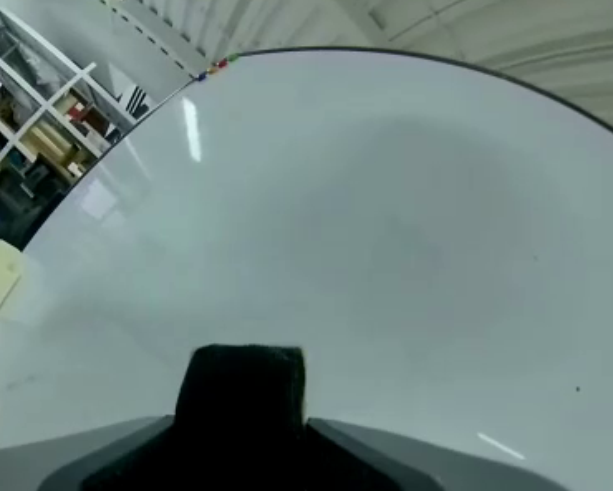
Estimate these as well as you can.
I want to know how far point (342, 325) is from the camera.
around 0.162 m

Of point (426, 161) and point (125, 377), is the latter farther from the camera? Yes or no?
no

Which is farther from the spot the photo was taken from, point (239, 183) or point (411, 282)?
point (239, 183)

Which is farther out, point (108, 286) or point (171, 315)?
point (108, 286)

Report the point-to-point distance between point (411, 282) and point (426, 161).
around 0.132 m

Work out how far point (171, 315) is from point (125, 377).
around 0.068 m

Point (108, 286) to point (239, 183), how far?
around 0.184 m

